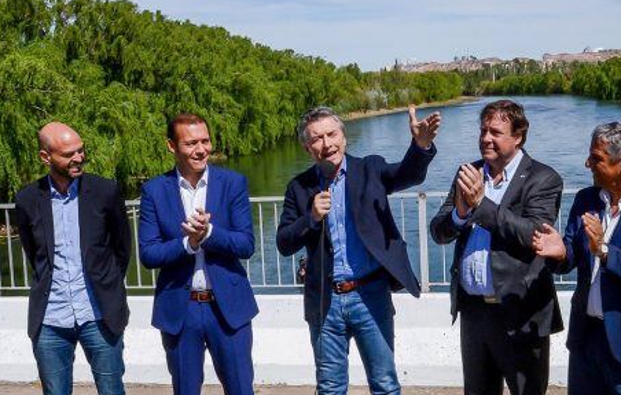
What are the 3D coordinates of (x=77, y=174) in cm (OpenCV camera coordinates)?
(-114, -11, 481)

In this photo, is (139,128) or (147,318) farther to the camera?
(139,128)

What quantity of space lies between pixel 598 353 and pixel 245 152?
183 ft

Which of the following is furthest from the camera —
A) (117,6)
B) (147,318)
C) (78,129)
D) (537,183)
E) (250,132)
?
(250,132)

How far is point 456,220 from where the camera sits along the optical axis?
14.2ft

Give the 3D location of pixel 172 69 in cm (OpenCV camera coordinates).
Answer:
(-739, -688, 5272)

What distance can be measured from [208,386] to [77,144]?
2.49 metres

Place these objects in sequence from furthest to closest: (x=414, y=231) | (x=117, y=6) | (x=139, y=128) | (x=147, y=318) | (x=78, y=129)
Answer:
(x=117, y=6), (x=139, y=128), (x=78, y=129), (x=414, y=231), (x=147, y=318)

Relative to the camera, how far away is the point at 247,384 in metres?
4.79

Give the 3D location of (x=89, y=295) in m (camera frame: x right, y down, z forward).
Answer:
(-1.07, 0.48, 4.75)

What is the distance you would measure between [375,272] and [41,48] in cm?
3622

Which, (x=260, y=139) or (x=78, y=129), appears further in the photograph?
(x=260, y=139)

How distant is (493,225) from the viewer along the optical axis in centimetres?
424

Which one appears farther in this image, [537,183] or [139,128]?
[139,128]

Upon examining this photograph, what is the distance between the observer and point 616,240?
4043 mm

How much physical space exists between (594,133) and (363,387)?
9.85 feet

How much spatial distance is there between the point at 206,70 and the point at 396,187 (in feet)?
170

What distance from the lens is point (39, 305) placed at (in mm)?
4732

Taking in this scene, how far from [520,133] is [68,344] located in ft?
7.89

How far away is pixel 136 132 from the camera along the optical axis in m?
37.5

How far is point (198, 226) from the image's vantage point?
4.39 metres

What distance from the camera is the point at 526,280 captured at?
4300mm

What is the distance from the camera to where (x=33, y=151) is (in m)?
29.1
